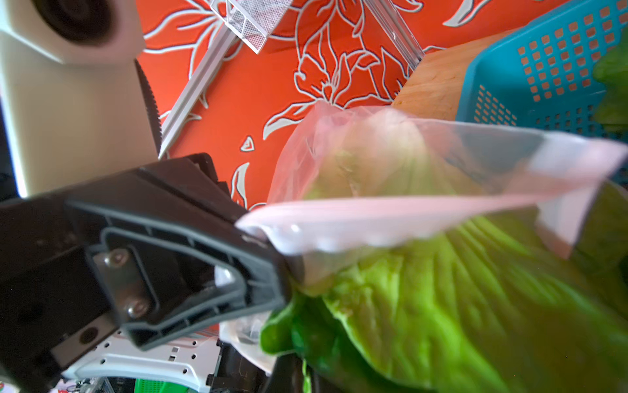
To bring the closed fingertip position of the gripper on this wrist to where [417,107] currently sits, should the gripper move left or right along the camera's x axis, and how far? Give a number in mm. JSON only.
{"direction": "right", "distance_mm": 263}

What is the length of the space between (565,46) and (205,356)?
0.61 m

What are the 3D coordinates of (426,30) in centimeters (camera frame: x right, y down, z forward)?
(30.6, -38.4, 56.2)

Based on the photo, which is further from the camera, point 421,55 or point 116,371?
point 421,55

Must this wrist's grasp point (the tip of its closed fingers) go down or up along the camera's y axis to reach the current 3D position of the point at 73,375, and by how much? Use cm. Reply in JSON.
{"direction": "down", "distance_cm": 18.5}

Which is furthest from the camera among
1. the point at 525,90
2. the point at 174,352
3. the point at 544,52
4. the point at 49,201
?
the point at 174,352

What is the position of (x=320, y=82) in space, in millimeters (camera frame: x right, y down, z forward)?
(37, -278, 600)

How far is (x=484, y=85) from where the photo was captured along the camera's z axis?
0.980ft

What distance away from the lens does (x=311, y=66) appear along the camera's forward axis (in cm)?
58.1

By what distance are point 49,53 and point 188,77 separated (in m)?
0.51

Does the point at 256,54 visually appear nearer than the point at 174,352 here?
No

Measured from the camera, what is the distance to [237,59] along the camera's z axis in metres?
0.53

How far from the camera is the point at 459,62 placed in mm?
486

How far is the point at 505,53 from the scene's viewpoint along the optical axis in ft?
0.94

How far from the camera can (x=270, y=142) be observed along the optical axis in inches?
23.85

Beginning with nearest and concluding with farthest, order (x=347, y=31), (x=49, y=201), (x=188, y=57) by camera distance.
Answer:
(x=49, y=201) → (x=188, y=57) → (x=347, y=31)

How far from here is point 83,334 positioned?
0.09 metres

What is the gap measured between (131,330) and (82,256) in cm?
3.4

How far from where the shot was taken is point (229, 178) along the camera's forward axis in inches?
23.62

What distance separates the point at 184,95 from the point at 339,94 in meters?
0.39

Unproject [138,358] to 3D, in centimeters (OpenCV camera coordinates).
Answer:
(-24.1, 22.2, 31.4)

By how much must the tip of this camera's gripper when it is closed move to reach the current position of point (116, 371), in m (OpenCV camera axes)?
(-0.269, 0.185, 0.214)

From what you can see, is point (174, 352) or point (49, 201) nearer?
point (49, 201)

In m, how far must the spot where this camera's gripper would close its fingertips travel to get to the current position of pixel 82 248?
0.10

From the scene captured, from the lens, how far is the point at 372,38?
1.996ft

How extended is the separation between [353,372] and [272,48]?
0.62 meters

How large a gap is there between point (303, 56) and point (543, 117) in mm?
485
